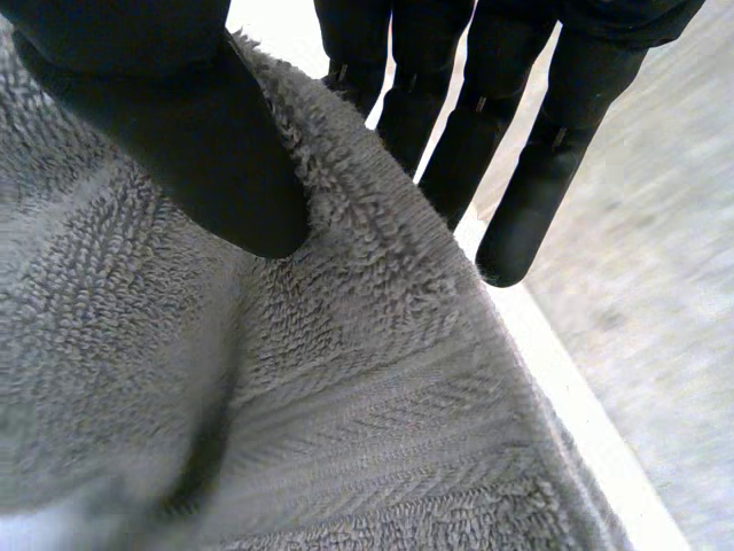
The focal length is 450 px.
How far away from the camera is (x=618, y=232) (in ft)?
1.773

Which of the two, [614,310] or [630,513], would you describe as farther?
[614,310]

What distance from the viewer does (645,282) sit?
52.3 cm

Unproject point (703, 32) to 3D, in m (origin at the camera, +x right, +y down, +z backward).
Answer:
(0.367, -0.258, -0.483)

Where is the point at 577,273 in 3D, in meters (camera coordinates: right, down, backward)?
(0.273, 0.003, -0.573)

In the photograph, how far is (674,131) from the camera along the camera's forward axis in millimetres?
501

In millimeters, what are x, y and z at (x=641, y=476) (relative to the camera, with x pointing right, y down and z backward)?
(323, 238, -519)

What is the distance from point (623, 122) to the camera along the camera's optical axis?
1.755 ft

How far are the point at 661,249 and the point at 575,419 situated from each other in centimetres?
21.7

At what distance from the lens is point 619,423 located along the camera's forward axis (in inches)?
21.38

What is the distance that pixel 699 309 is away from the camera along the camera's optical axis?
0.490 metres

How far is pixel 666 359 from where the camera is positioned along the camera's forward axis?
0.510 meters

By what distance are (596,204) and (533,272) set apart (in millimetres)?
116

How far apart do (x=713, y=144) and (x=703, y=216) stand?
7.7 centimetres

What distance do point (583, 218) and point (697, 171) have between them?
126 millimetres

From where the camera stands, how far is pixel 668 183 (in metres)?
0.506

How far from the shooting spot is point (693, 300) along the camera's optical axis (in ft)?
1.617

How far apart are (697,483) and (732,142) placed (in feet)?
1.214

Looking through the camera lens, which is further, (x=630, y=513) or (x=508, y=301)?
(x=508, y=301)

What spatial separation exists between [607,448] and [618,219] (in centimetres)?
26.5
